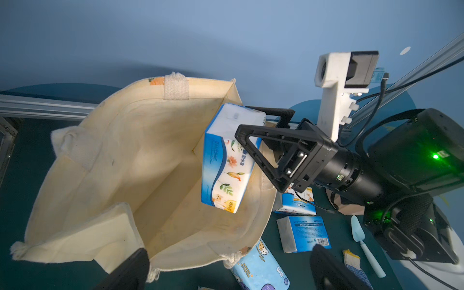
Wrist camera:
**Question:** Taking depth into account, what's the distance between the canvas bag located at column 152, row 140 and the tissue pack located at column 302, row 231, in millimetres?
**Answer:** It's about 453 mm.

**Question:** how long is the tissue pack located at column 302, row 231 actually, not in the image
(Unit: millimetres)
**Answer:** Probably 144 mm.

